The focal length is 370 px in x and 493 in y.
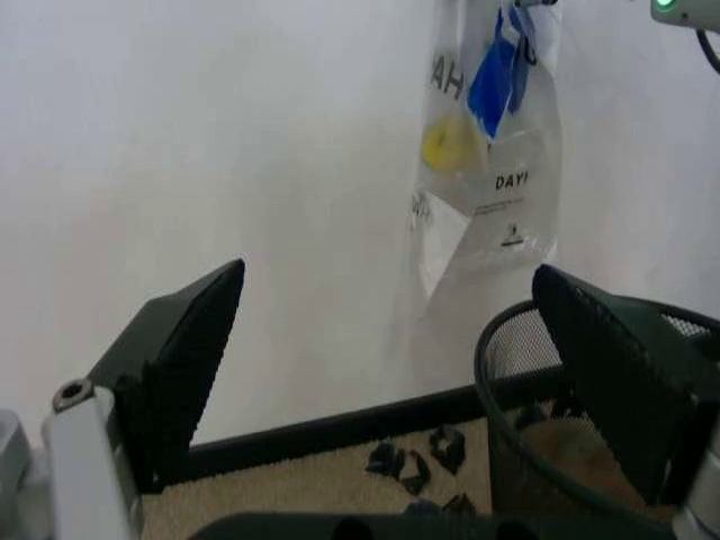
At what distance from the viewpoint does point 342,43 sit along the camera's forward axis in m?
0.474

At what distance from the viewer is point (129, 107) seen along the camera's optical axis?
0.467 m

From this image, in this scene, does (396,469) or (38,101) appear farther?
(396,469)

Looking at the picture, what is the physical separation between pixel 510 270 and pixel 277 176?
1.240 ft

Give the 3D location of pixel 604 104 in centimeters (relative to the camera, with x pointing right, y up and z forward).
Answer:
(36.1, 18.7, 53.4)

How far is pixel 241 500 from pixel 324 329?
24.6 centimetres

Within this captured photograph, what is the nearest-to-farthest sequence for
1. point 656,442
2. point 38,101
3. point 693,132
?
1. point 656,442
2. point 38,101
3. point 693,132

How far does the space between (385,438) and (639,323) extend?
581 millimetres

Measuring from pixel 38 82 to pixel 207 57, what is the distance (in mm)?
208

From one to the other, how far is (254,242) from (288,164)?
99 mm

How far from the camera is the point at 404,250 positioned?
1.828 feet

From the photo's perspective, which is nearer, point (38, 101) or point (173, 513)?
point (38, 101)

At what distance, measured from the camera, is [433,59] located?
1.611ft

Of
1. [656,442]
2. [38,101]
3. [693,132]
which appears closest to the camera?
[656,442]

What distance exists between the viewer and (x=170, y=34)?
450 mm

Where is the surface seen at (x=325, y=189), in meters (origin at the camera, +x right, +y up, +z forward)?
(-0.047, 0.089, 0.521)

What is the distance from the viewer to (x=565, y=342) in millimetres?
107

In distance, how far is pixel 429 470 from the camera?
0.581 metres

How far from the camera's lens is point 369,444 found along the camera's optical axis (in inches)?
24.67

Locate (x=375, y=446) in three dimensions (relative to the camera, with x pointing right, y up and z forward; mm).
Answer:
(28, -221, 623)

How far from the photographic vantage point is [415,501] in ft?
1.773

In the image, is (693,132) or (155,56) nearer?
(155,56)

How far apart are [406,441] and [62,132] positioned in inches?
23.79
